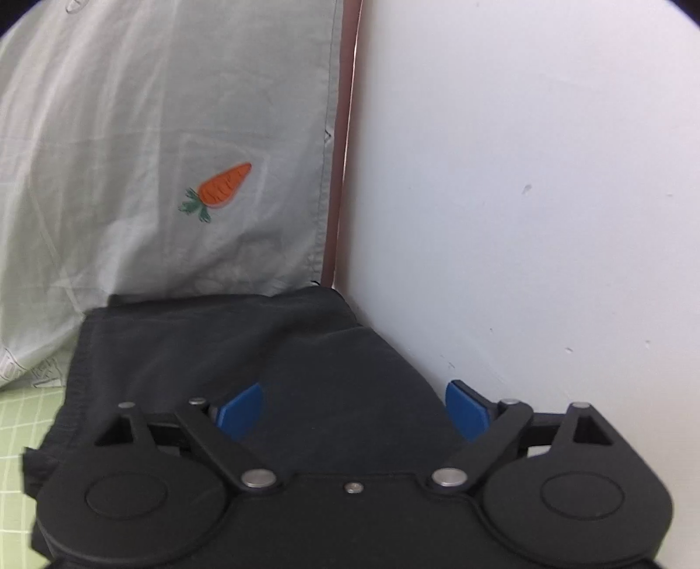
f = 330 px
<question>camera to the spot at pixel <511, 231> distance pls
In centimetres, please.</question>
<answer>20.8 centimetres or so.</answer>
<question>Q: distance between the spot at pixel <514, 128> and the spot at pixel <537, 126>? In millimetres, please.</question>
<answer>About 20 millimetres apart.</answer>
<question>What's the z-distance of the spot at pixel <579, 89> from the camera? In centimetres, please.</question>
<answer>It's 12.4 centimetres away.</answer>
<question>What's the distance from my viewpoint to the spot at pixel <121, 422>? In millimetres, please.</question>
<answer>About 71 millimetres from the camera.</answer>
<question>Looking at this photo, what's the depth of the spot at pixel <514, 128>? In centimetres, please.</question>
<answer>It's roughly 17.9 centimetres from the lens.</answer>
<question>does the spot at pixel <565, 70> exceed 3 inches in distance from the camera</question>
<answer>Yes.</answer>
